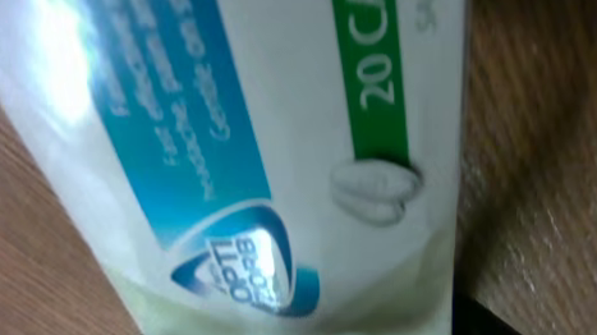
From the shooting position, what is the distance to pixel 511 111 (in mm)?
69

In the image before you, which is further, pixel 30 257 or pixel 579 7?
pixel 30 257

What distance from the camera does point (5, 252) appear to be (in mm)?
100

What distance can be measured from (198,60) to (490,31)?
1.83 inches

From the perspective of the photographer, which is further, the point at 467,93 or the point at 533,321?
the point at 533,321

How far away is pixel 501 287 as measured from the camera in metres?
0.09

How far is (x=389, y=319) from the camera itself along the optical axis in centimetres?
5.7

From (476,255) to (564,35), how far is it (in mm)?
47

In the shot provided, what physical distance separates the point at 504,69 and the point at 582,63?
1.2cm

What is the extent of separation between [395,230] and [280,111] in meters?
0.02

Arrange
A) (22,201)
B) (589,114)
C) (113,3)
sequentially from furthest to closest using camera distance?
1. (22,201)
2. (589,114)
3. (113,3)

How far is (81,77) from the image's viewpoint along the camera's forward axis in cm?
4.6

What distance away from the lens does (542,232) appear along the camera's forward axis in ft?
0.27

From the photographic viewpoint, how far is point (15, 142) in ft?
0.28

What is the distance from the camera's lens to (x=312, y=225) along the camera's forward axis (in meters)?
0.05

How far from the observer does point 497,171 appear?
0.08 m

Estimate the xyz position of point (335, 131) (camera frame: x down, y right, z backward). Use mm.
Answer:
(-4, 4, -46)

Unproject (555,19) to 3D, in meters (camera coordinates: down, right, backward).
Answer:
(-0.023, 0.040, -0.061)

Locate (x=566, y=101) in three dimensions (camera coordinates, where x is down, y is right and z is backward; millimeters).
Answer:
(-11, 46, -67)

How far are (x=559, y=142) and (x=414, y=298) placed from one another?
4.1cm

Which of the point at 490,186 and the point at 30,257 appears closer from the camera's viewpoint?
the point at 490,186

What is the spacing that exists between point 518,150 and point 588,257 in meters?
0.03

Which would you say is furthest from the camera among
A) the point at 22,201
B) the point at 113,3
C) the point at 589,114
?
the point at 22,201
